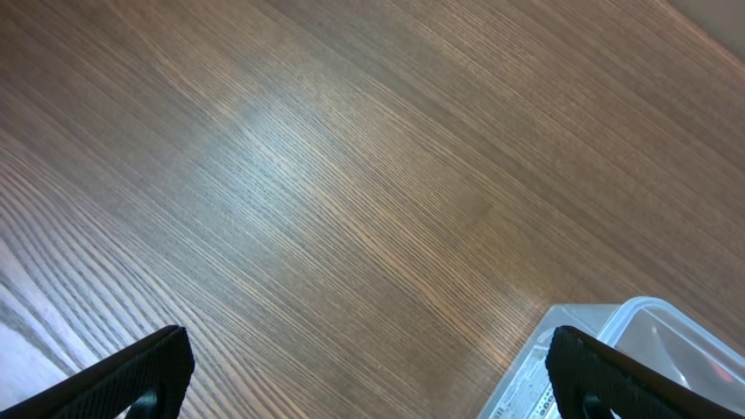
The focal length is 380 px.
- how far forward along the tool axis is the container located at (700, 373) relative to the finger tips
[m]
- approx. 0.151 meters
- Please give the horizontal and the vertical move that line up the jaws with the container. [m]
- right by 0.274 meters; down by 0.188 meters
